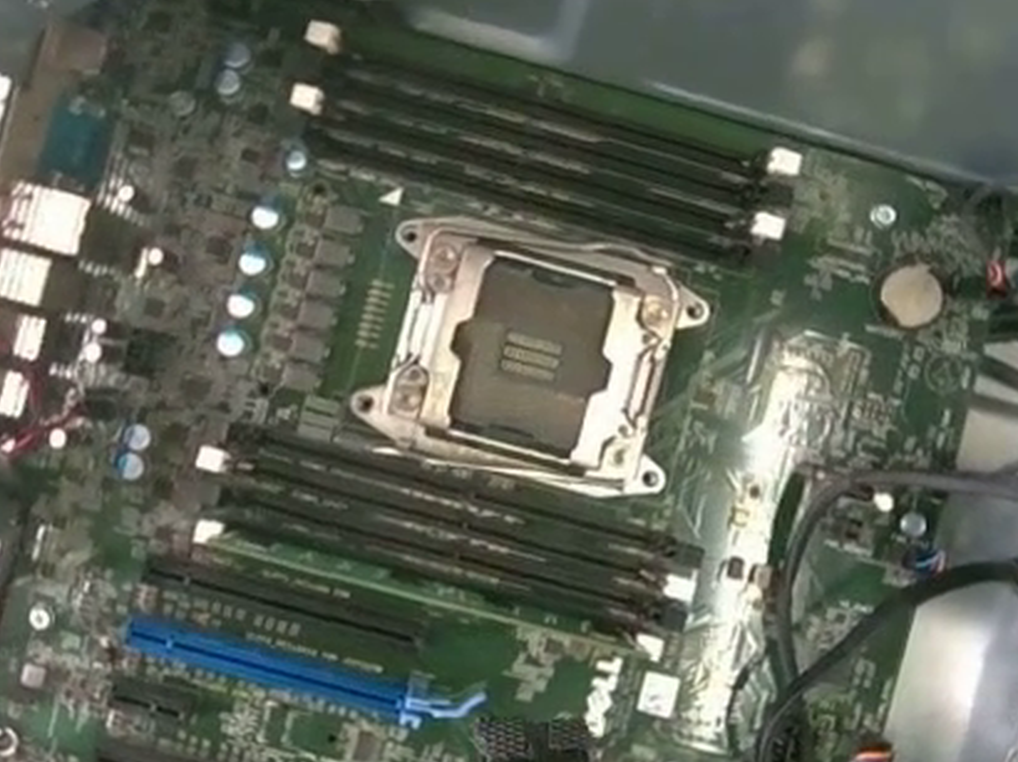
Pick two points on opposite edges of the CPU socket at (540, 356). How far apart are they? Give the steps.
Actual size ~ 8.3 cm
Endpoints: (406, 321), (658, 387)
Size in the image = sqrt((658 - 406)**2 + (387 - 321)**2) = 260 px
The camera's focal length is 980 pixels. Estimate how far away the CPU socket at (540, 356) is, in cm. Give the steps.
Distance = focal length * actual size / size in the image = 980 * 8.3 / 260 = 31.3 cm
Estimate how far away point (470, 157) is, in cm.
31.3
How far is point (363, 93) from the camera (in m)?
0.31
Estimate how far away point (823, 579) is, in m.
0.32
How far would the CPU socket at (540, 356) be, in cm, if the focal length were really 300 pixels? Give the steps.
Distance = focal length * actual size / size in the image = 300 * 8.3 / 260 = 9.6 cm
